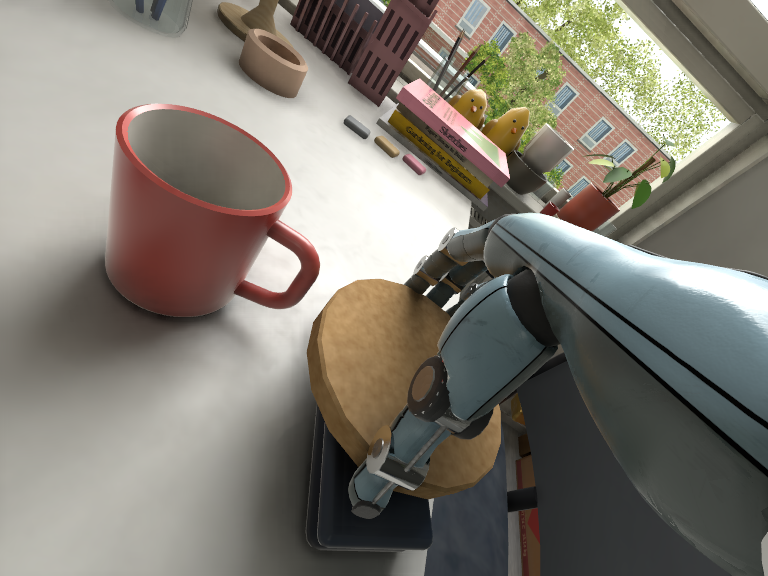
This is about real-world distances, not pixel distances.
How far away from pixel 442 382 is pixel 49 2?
48.7 centimetres

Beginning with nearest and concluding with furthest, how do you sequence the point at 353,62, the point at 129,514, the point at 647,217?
the point at 129,514, the point at 353,62, the point at 647,217

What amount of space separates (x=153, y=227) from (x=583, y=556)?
0.617 meters

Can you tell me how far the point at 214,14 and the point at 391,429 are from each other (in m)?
0.661

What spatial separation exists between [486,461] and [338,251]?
0.741 ft

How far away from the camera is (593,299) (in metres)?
0.073

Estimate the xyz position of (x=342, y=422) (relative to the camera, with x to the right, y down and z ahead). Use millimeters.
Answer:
(-18, 58, 147)

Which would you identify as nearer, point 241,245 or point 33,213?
point 241,245

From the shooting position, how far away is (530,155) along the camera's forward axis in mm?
853

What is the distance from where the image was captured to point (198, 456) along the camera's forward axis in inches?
6.73

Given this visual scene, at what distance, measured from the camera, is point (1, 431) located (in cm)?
13.8

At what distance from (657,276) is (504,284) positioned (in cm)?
4.3

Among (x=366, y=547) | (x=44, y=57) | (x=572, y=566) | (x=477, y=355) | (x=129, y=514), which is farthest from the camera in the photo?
(x=572, y=566)

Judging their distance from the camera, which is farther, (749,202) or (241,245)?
(749,202)

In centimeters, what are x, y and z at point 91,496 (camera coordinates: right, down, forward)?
(-12.1, 8.6, 14.2)

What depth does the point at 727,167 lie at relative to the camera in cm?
87.4

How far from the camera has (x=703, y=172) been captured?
0.914 meters

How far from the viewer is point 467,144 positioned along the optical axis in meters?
0.627

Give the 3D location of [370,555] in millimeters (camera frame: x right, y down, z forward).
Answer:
(-7, 147, 188)

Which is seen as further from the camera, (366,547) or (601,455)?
(601,455)

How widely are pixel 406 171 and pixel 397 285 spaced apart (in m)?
0.400

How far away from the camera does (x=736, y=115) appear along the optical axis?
83.0 cm

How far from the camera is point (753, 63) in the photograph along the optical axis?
743mm
